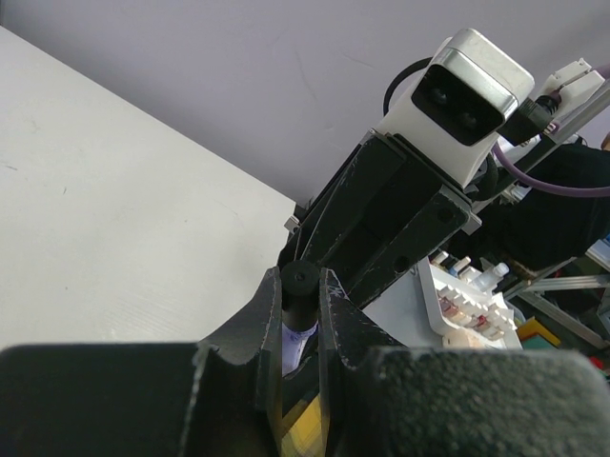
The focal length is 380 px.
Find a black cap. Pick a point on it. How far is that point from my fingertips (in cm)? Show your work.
Where the fingertips would meet: pixel (302, 277), depth: about 14.9 cm
Black cap: pixel (299, 281), depth: about 13.2 cm
Ahead = object depth - fingertip depth = 13.2 - 14.9 = -1.7 cm
Right of the fingertips: about -0.1 cm
Down from the fingertips: about -0.1 cm
Total distance = sqrt(ahead^2 + right^2 + down^2) = sqrt((-1.7)^2 + (-0.1)^2 + (-0.1)^2) = 1.7 cm
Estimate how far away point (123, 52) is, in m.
0.717
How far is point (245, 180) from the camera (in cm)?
77.7
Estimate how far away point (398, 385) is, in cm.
3.3
